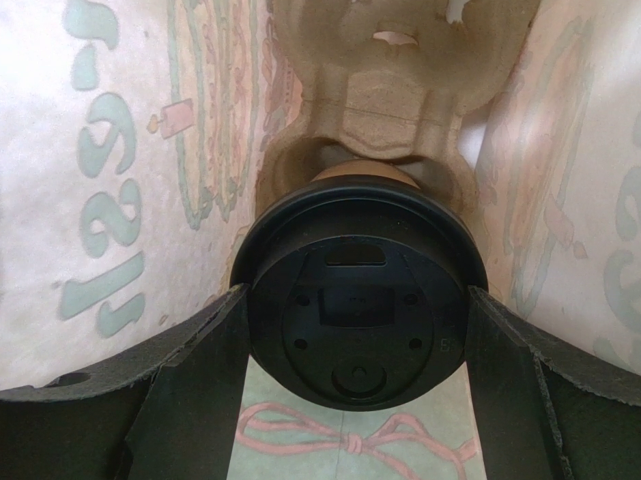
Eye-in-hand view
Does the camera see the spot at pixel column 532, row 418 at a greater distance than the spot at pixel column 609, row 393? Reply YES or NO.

YES

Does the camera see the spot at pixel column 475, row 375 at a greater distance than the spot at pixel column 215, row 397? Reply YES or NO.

YES

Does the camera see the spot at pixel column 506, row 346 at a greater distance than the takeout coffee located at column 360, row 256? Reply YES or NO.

NO

